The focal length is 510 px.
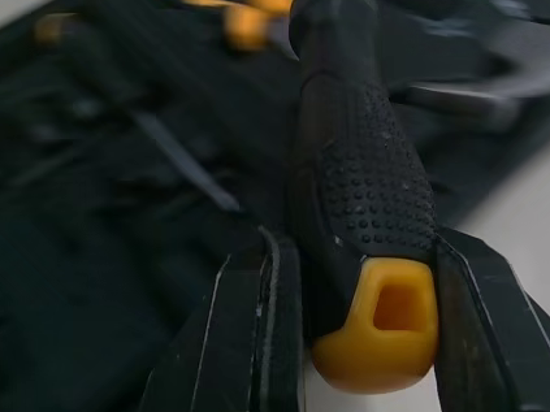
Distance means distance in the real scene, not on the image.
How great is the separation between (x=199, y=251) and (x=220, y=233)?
11 mm

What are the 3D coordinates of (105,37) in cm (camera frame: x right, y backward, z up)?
(-8.7, -27.3, 8.8)

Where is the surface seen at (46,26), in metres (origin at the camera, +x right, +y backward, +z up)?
(-0.124, -0.290, 0.098)

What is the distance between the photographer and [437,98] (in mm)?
212

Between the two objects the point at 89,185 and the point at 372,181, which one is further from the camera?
the point at 89,185

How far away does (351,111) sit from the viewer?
98 mm

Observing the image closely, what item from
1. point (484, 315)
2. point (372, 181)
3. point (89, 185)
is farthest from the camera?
point (89, 185)

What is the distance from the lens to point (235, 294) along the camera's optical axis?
0.229ft

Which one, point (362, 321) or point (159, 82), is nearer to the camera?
point (362, 321)

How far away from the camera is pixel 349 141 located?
0.09 meters

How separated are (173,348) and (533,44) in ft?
0.73

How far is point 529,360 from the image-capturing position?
5.8 cm

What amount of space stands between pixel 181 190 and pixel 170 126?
0.03 meters

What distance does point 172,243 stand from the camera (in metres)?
0.21

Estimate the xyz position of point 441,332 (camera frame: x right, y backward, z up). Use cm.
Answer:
(2.6, -7.7, -1.9)

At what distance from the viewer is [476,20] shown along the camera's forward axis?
0.24 m

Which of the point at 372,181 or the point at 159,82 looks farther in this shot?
the point at 159,82

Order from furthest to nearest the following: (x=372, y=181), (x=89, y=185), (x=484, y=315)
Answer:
(x=89, y=185)
(x=372, y=181)
(x=484, y=315)

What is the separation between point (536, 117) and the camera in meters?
0.20

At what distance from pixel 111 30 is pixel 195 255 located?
5.55 inches

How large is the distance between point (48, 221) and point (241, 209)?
8.7 cm

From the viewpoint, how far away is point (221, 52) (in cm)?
24.5

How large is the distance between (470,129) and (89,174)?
169 mm
